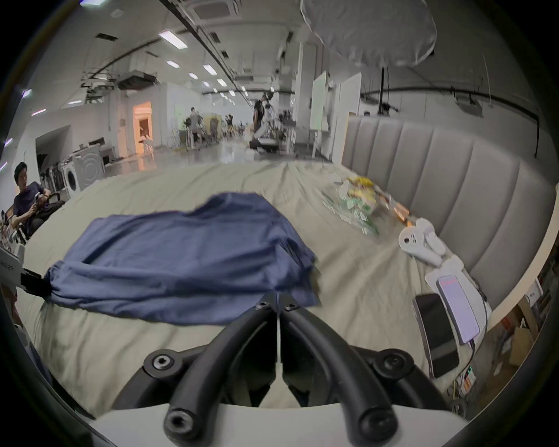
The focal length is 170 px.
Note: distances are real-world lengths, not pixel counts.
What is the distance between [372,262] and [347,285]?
0.087 m

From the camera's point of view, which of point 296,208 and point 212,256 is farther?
point 296,208

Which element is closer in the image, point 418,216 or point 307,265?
point 307,265

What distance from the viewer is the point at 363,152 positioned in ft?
2.430

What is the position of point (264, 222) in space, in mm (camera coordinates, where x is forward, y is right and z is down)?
(387, -36, -4)

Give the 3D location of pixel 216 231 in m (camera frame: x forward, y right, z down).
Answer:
(0.349, -0.140, 0.017)

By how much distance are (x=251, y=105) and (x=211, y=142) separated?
2347 mm

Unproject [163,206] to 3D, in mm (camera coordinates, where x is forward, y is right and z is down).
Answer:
(431, -363, -55)

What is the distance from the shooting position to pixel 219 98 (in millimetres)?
5221

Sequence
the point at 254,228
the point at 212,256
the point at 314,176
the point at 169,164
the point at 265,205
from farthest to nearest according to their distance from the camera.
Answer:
the point at 169,164
the point at 314,176
the point at 265,205
the point at 254,228
the point at 212,256

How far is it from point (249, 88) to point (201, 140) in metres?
3.103

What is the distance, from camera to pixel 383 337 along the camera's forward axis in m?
0.168

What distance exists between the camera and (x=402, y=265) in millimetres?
285

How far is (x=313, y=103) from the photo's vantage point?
358.4 cm

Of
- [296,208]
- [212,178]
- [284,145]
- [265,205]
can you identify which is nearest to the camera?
[265,205]

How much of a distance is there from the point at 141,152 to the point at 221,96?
400.7 centimetres

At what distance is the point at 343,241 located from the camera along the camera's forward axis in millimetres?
346

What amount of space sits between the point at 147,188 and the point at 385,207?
0.937 m

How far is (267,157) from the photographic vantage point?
10.858 feet

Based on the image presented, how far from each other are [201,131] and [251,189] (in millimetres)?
5941

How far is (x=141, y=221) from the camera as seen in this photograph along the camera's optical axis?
0.344m

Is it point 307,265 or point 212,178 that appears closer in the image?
point 307,265

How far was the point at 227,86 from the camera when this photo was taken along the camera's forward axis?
507.0 centimetres
